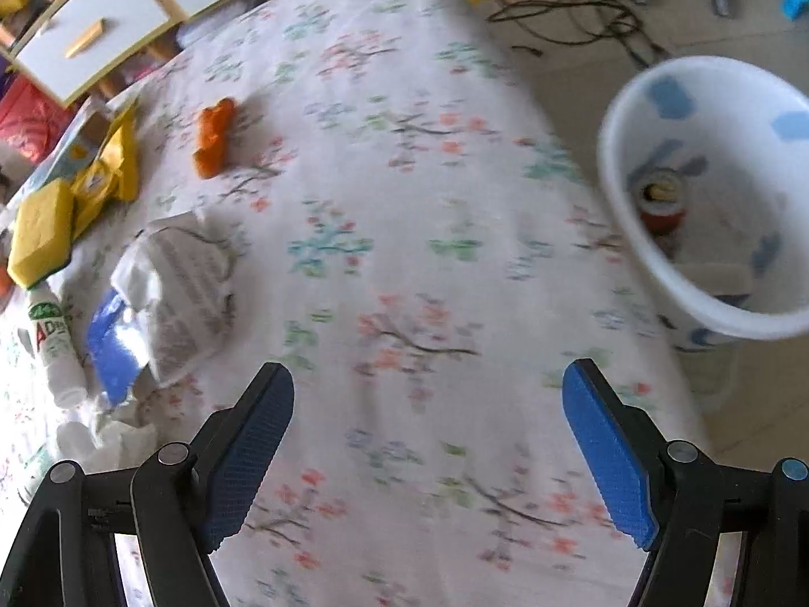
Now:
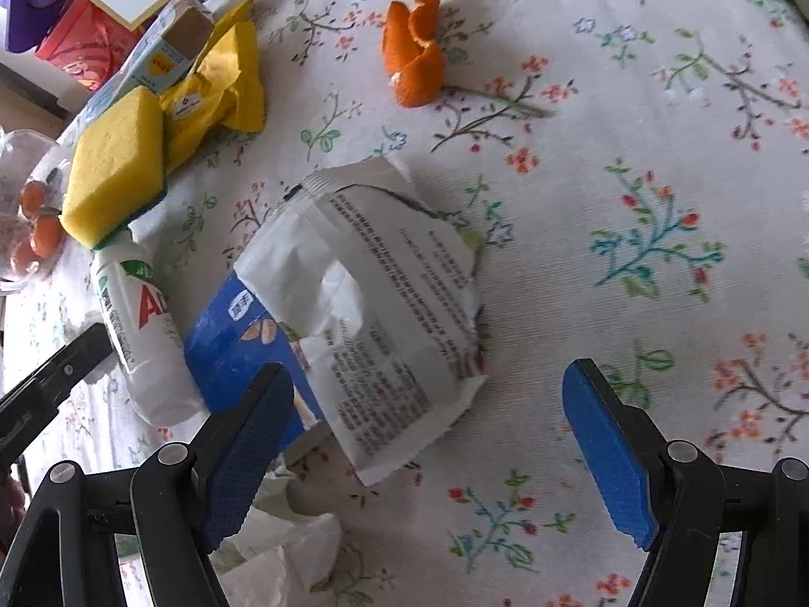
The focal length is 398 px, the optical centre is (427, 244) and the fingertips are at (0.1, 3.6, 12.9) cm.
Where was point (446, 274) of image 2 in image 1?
[211, 274]
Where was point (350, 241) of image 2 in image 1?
[160, 258]
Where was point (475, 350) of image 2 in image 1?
[225, 316]
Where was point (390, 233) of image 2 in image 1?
[182, 253]
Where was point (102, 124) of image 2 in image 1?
[35, 202]
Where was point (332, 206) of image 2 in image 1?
[154, 240]
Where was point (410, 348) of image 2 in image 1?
[185, 312]
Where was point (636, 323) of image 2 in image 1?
[310, 294]
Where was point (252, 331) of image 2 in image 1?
[119, 316]
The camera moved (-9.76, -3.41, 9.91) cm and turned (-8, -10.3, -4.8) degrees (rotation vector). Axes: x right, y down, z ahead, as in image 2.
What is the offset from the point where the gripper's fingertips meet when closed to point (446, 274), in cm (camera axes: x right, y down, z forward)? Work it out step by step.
In image 1: (211, 274)
Lens distortion: too large to triangulate
Depth ≈ 13.4 cm
Right of the camera = (x - centre x) · depth / focal length = (446 - 427) · 13.4 / 398 = 0.6 cm
Down from the camera = (y - centre y) · depth / focal length = (274 - 244) · 13.4 / 398 = 1.0 cm
From the fingertips = (right, down, depth) - fingertips = (0.6, 1.0, 13.4) - (0.1, 3.6, 12.9) = (0.5, -2.6, 0.5) cm
Between the fingers? no
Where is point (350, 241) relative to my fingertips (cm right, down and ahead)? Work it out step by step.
In image 1: (160, 258)
Lens distortion: too large to triangulate
Depth ≈ 12.5 cm
Right of the camera = (x - centre x) · depth / focal length = (350 - 427) · 12.5 / 398 = -2.4 cm
Down from the camera = (y - centre y) · depth / focal length = (241 - 244) · 12.5 / 398 = -0.1 cm
From the fingertips = (right, down, depth) - fingertips = (-2.4, -0.1, 12.5) - (0.1, 3.6, 12.9) = (-2.5, -3.7, -0.4) cm
Between the fingers? no
